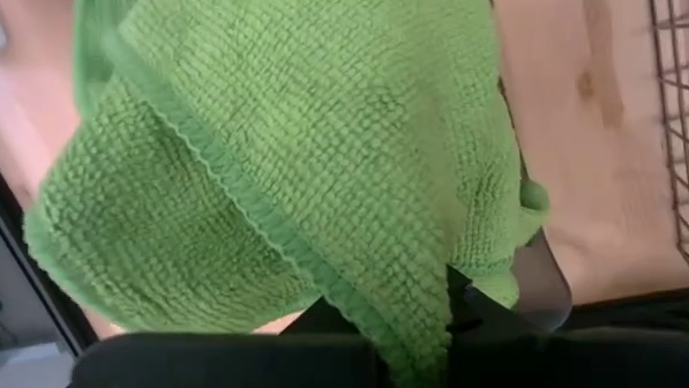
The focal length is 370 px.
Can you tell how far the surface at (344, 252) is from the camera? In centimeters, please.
Roughly 7.2 cm from the viewpoint.
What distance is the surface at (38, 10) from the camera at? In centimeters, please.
Maybe 29.5 cm.
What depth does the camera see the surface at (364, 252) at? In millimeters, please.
The surface at (364, 252) sits about 72 mm away.
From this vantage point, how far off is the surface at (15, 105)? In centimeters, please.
I'd say 32.5 cm.
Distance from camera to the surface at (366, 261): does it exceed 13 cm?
no
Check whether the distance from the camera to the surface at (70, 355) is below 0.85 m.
yes
